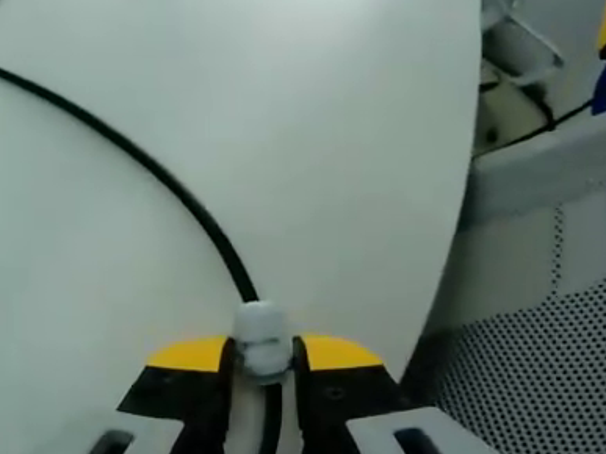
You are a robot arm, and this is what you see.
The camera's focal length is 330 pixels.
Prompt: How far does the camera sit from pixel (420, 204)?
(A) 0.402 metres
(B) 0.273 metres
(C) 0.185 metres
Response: (C) 0.185 metres

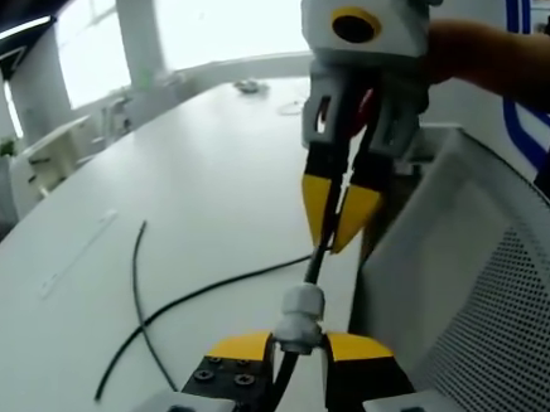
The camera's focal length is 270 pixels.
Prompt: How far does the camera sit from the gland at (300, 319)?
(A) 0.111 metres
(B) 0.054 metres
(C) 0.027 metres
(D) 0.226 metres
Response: (A) 0.111 metres

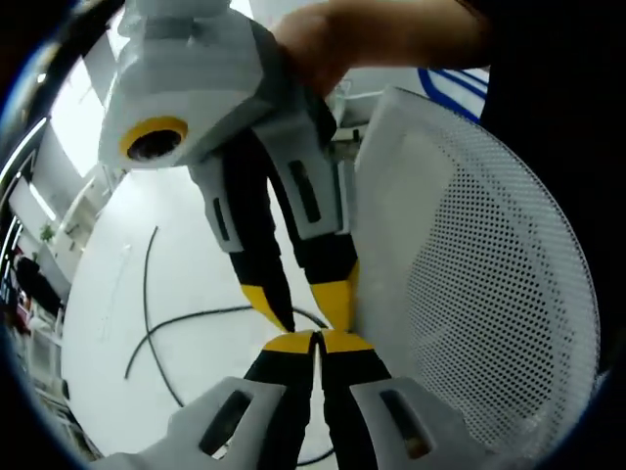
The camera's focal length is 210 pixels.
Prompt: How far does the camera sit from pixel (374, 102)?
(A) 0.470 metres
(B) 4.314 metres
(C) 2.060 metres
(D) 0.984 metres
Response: (D) 0.984 metres

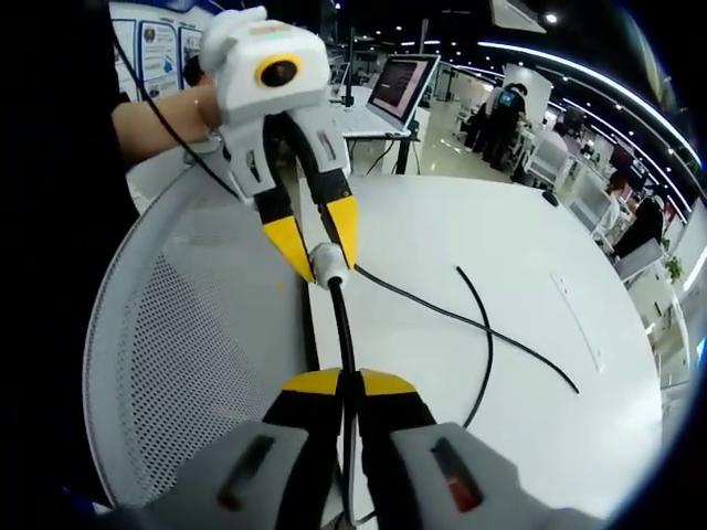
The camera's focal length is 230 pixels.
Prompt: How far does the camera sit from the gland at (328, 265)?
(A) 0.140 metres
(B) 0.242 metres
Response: (A) 0.140 metres

